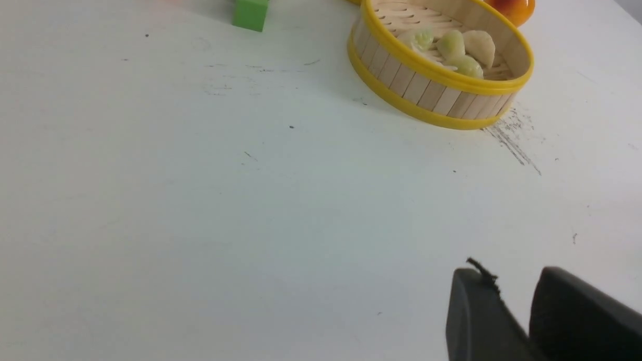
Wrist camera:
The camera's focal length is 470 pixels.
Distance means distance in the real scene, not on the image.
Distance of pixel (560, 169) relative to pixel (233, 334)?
437 mm

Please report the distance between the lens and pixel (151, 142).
404 mm

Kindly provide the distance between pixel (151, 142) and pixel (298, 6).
317 mm

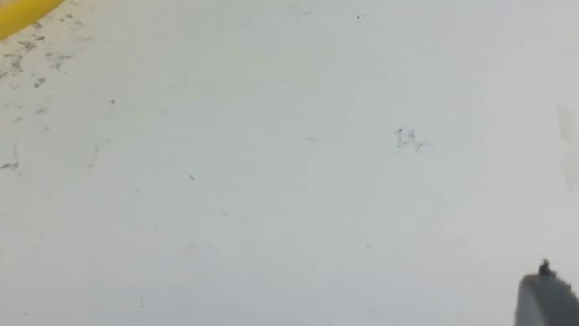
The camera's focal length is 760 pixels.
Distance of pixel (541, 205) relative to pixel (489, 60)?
91 mm

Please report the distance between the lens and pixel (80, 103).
334 mm

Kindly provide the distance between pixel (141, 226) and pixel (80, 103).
80 mm

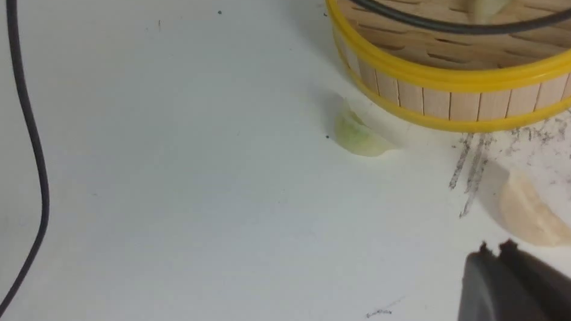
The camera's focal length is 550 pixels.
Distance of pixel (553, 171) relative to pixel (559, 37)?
92 mm

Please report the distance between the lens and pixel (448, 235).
372 mm

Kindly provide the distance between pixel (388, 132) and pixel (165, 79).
213 mm

